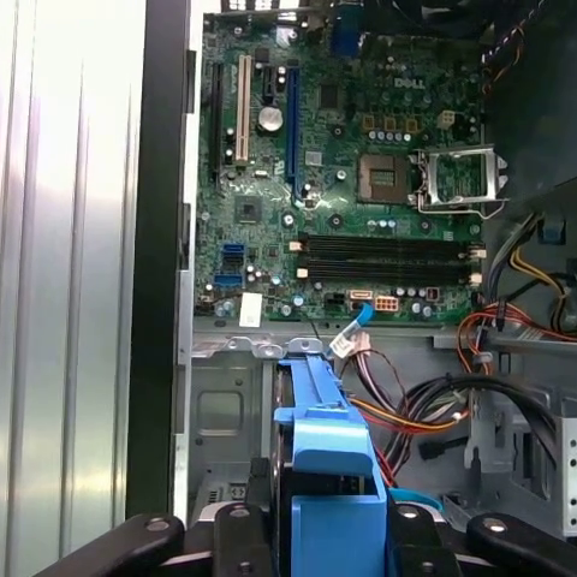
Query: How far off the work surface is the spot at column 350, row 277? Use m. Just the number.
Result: 0.018
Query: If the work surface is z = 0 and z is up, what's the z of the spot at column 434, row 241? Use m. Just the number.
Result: 0.017
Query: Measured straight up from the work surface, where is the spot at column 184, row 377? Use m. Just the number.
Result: 0.166
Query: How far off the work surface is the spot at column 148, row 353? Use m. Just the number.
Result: 0.172
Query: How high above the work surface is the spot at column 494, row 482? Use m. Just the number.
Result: 0.030
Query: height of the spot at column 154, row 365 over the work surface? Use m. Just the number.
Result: 0.172
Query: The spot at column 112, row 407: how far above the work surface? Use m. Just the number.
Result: 0.000
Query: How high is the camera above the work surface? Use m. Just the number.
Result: 0.391
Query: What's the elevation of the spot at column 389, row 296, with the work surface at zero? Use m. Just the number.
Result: 0.016
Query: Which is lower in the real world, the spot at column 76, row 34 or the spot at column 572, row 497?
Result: spot at column 76, row 34
